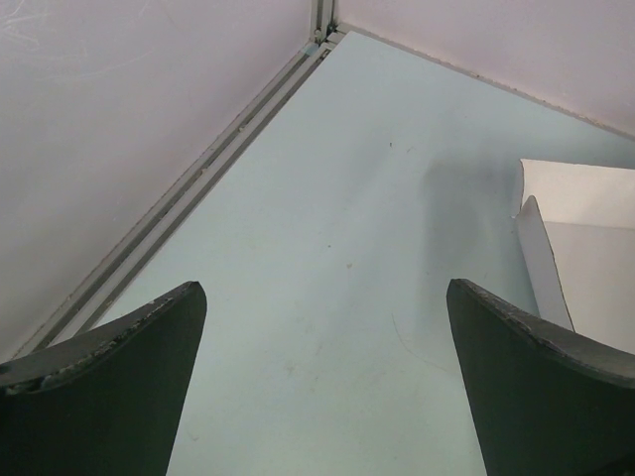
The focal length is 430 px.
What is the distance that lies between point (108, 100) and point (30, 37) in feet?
0.277

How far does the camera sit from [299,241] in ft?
1.417

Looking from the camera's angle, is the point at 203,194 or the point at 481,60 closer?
the point at 203,194

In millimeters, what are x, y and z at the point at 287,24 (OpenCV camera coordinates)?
(-41, -292, 582)

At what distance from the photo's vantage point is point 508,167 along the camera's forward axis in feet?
1.643

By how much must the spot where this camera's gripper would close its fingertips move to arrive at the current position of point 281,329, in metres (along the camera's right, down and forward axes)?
(-0.035, 0.063, 0.235)

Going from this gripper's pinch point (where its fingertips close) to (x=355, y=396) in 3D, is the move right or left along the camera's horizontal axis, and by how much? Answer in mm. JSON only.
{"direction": "right", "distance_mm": 30}

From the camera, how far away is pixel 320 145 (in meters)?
0.500

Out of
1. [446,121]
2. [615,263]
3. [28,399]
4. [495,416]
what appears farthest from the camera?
[446,121]

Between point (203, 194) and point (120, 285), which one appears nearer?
point (120, 285)

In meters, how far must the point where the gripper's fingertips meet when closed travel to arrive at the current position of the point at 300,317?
0.248

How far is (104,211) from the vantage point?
1.404ft

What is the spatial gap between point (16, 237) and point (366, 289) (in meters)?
0.302

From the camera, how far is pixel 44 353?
0.088m

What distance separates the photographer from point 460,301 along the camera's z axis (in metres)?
0.133

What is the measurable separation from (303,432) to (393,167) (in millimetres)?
296

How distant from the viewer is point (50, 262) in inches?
15.55

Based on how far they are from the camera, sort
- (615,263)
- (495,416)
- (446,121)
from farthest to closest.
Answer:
(446,121) > (615,263) > (495,416)

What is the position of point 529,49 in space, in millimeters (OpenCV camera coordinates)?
(274, -244, 540)

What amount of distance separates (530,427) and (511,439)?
0.037ft

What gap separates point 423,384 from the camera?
0.366 meters

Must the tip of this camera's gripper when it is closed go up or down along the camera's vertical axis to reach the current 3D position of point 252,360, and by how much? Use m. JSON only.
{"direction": "down", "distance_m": 0.086}

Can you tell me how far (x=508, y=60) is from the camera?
564mm

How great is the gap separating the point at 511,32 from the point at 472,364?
550mm

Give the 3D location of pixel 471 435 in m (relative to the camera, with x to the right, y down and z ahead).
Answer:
(0.128, 0.163, 0.347)

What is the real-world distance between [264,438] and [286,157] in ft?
0.958

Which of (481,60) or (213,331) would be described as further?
(481,60)
